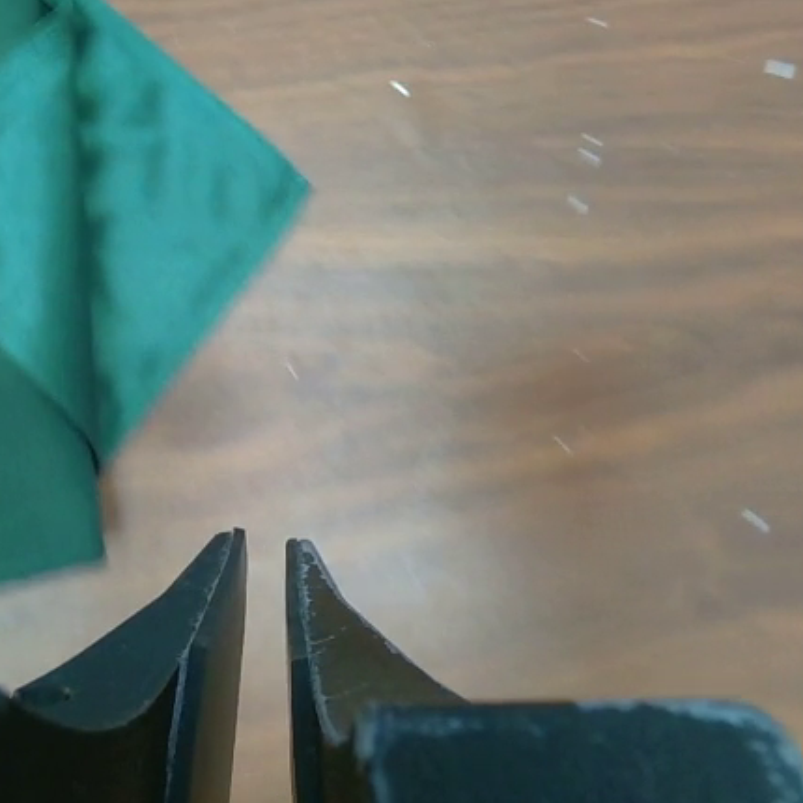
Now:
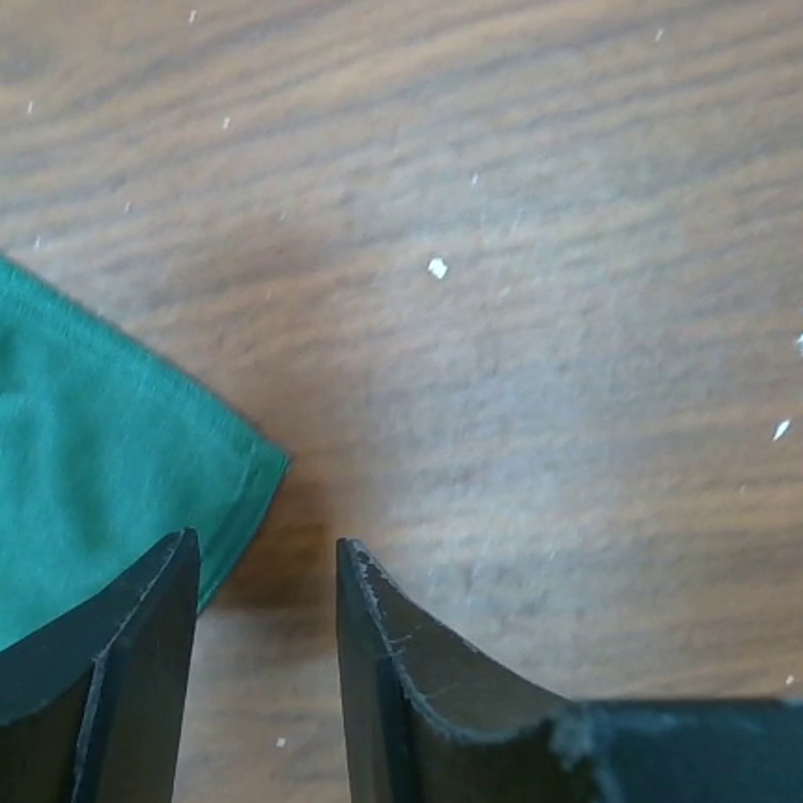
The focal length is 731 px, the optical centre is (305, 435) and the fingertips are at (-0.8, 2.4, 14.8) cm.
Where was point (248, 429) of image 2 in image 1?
[290, 170]
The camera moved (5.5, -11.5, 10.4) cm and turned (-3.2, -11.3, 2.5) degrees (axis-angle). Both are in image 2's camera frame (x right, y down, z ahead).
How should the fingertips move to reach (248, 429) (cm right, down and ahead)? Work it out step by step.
Same point in image 1: (290, 170)
Lens distortion: small
Without the rotation = (290, 170) rotated by (3.2, 11.3, -2.5) degrees = (424, 116)
Disparity in y = 116 - 429 = -313 px
Pixels from centre = 116 - 435 = -319 px
Depth = (focal length * move down - pixels from centre * move ahead) / disparity = (731 * (-11.5) - (-319) * 10.4) / (-313) = (-8406.5 - (-3317.6)) / (-313) = -5088.9 / (-313) = 16.3 cm
Right of the camera = (x - centre x) * depth / focal length = (248 - 305) * 16.3 / 731 = -1.3 cm
Down from the camera = (y - centre y) * depth / focal length = (429 - 435) * 16.3 / 731 = -0.1 cm
Offset = (right, down, depth) - fingertips = (-1.3, -0.1, 16.3) - (-0.8, 2.4, 14.8) = (-0.5, -2.5, 1.5) cm
If I closed now, would that point be between the fingertips? no
